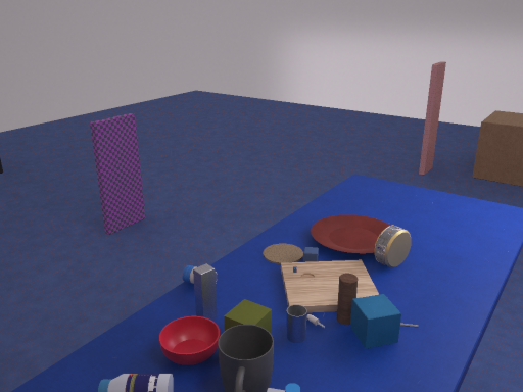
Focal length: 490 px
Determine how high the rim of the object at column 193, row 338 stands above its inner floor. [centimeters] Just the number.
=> 3.3
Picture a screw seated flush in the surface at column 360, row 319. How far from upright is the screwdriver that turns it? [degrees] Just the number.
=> 89
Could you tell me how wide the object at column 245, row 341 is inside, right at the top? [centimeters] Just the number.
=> 7.5
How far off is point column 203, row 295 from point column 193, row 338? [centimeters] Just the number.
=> 7.1
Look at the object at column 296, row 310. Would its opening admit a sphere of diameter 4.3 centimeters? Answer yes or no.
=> No.
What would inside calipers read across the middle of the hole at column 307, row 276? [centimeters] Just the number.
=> 2.8
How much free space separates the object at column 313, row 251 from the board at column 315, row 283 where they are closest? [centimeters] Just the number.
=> 0.7
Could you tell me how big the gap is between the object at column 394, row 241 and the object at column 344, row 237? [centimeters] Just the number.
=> 0.9
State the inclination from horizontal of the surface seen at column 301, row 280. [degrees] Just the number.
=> 6
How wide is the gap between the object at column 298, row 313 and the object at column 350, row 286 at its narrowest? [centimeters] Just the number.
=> 6.9
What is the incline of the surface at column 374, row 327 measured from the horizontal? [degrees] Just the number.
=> 90
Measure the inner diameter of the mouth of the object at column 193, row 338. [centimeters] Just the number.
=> 8.9
